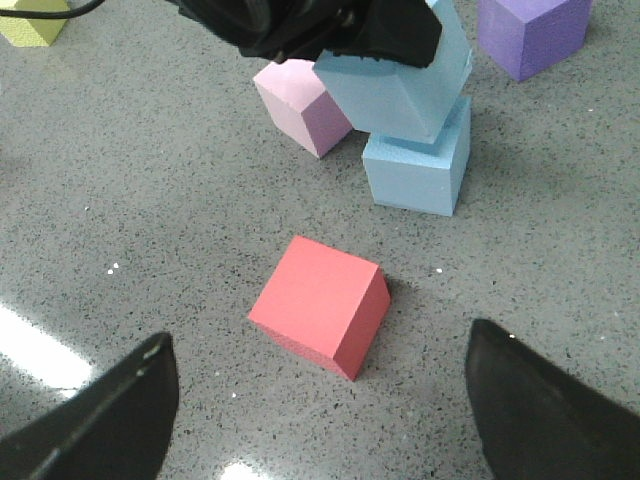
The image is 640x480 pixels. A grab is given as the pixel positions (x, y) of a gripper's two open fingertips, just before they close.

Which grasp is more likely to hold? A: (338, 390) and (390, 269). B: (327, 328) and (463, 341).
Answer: A

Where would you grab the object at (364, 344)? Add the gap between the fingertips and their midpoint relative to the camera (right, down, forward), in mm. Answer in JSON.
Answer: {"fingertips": [[288, 367], [340, 248]], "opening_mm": 86, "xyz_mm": [-1, 50, 323]}

